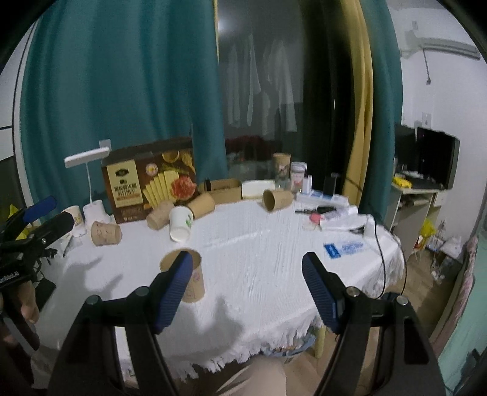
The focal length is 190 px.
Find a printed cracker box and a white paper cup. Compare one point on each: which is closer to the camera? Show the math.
Printed cracker box: pixel (142, 176), depth ≈ 54.9 cm
White paper cup: pixel (181, 217), depth ≈ 49.4 cm
Depths: 49.4 < 54.9
Answer: white paper cup
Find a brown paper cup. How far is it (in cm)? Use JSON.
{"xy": [103, 234], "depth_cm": 42.7}
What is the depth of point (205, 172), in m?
0.734
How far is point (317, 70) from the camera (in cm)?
98.1
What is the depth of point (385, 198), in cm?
87.6
